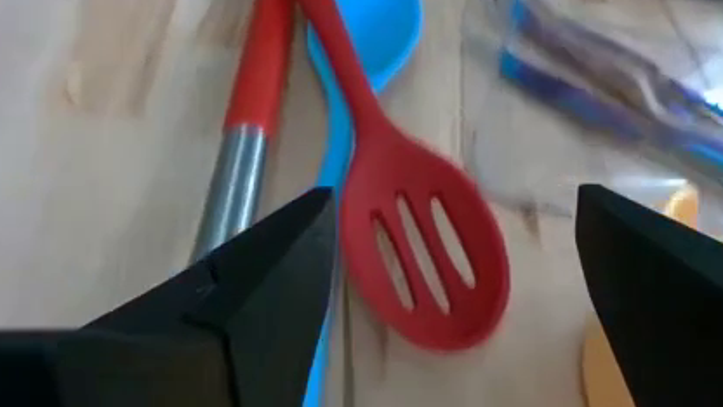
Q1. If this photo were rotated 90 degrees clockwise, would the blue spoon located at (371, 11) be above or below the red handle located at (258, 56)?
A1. below

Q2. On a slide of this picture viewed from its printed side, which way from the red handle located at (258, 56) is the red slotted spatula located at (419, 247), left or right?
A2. right

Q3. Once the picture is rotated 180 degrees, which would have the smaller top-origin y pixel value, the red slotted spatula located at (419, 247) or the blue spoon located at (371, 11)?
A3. the red slotted spatula

